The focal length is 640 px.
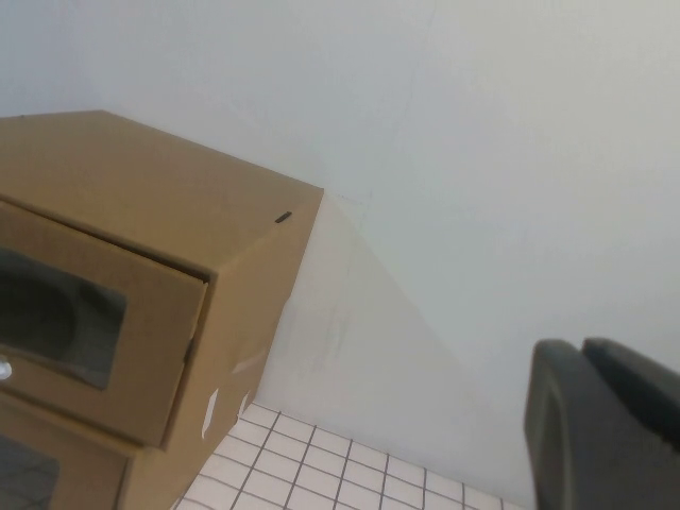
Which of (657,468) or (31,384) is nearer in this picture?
(657,468)

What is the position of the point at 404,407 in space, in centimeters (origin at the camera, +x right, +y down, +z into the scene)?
(8.8, 17.7, 78.1)

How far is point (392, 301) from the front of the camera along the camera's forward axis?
2.453ft

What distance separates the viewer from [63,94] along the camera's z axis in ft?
2.482

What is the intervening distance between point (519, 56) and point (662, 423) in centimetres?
62.7

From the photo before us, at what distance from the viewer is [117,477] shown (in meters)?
0.453

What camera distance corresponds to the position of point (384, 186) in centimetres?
71.3

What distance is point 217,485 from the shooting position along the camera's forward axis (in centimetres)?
64.8

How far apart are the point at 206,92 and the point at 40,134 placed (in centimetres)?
19.8

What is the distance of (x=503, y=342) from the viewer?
736 millimetres

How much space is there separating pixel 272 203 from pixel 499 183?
0.251 meters

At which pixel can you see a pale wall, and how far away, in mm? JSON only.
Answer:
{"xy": [478, 159], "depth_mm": 686}

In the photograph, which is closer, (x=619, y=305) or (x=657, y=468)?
(x=657, y=468)

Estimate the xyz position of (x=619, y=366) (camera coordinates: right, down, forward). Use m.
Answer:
(0.045, 0.016, 0.100)

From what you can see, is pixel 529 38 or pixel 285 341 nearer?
pixel 529 38

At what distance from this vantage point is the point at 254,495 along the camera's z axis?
2.134 ft

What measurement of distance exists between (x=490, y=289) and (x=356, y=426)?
241mm

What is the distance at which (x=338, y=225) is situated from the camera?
0.736 meters
